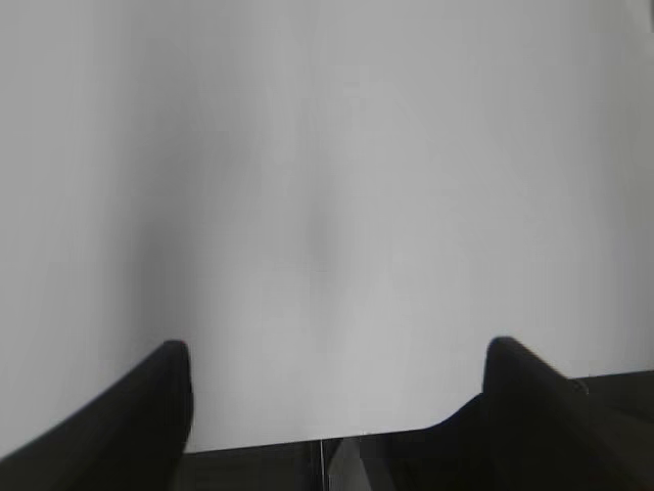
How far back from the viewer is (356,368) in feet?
1.06

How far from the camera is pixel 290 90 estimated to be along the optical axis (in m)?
0.33

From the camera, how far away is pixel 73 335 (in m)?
0.32

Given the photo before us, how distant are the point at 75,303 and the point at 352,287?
0.18m

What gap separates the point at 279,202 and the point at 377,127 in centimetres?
8.1

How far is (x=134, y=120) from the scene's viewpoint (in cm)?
33.1

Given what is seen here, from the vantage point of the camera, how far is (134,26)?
0.33 meters

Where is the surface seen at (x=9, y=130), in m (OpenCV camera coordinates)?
(-0.206, -0.064, 0.330)

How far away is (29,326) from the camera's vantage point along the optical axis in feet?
1.06

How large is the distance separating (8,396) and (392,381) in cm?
24.5

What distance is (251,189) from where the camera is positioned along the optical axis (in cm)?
32.9

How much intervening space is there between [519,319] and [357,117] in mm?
168

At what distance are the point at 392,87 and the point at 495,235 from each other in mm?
118

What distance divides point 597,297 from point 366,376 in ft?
0.52

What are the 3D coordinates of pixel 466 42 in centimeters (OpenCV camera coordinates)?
(9.2, -12.3, 33.3)

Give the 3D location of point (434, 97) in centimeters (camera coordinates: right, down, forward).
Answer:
(7.1, -8.6, 33.2)

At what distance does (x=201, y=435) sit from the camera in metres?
0.32

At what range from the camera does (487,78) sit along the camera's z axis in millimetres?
332
